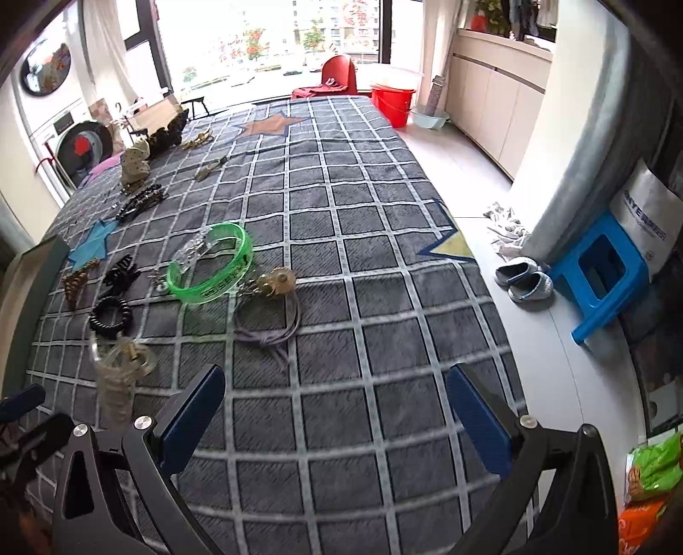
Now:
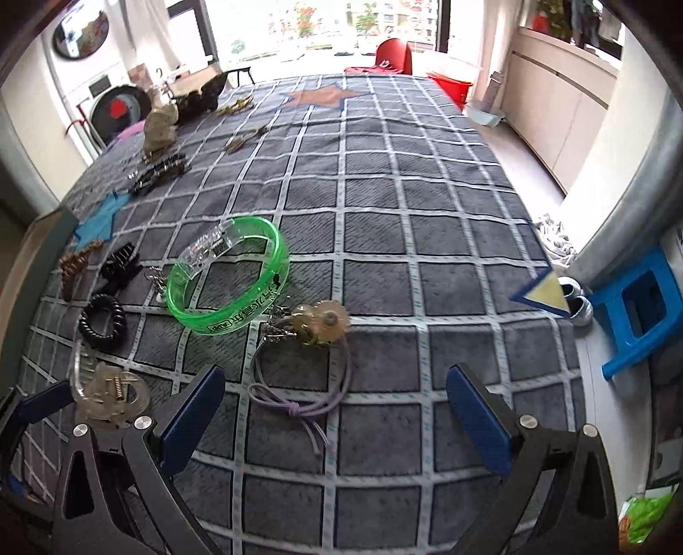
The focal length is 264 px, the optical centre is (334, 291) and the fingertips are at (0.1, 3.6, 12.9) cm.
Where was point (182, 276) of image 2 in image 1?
[176, 270]
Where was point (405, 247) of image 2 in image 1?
[334, 231]
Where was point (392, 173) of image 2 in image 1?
[324, 181]
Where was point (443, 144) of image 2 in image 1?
[367, 153]
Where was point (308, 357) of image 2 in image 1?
[271, 308]
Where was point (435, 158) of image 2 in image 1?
[359, 166]
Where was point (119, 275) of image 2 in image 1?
[122, 280]
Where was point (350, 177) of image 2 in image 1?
[292, 189]
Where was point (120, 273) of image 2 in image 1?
[123, 278]
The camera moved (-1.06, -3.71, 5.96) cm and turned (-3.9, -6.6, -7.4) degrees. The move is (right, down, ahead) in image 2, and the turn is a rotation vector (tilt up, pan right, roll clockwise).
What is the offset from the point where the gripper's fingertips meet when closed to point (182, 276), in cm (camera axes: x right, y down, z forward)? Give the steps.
Match in image 1: (176, 270)
Lens distortion: too large to triangulate
Estimated depth ≈ 14.4 cm
Right of the camera ≈ -9.4 cm
Down from the camera ≈ -1.0 cm
From the fingertips = (right, down, depth) - fingertips = (-9.4, -1.0, 14.4) - (0.1, 3.6, 12.9) = (-9.5, -4.6, 1.5) cm
Between the fingers? no
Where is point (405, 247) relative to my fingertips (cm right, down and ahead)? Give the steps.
Match in image 1: (334, 231)
Lens distortion: small
Corrected for the turn = (334, 231) rotated by (3.9, 6.6, 7.4) degrees = (374, 214)
Parallax in y = 214 - 247 = -33 px
Pixels from centre = 214 - 291 = -77 px
Depth = (focal length · move down - pixels from centre · move ahead) / parallax = (264 · (-3.71) - (-77) · 5.96) / (-33) = (-979.44 - (-458.92)) / (-33) = -520.52 / (-33) = 15.8 cm
Right of the camera ≈ 4.5 cm
Down from the camera ≈ -2.7 cm
From the fingertips = (right, down, depth) - fingertips = (4.5, -2.7, 15.8) - (0.1, 3.6, 12.9) = (4.4, -6.3, 2.9) cm
Between the fingers? no
